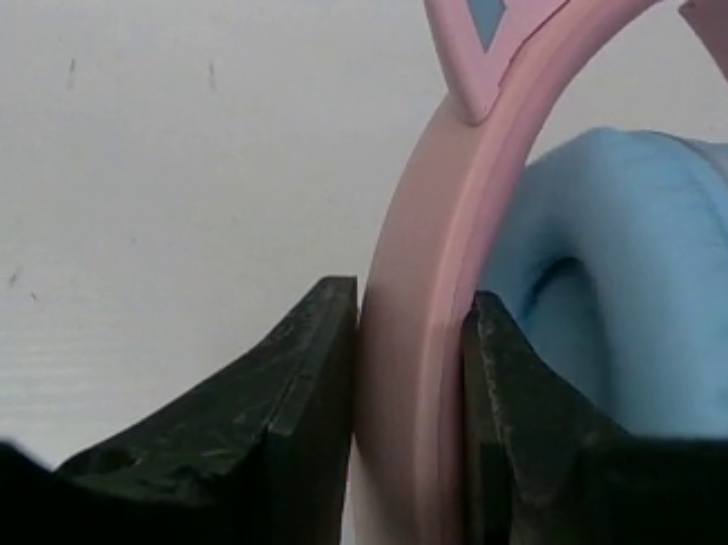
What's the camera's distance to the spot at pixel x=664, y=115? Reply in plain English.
50.6 cm.
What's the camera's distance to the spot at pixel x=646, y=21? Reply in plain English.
52.9 cm.
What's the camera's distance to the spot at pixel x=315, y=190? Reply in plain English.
42.8 cm.
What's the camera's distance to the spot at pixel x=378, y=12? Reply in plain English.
47.5 cm.
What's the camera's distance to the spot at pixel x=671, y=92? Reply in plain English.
51.3 cm.
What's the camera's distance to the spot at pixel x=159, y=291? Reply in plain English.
39.1 cm.
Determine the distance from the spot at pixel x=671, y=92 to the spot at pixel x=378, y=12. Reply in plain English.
It comes to 18.6 cm.
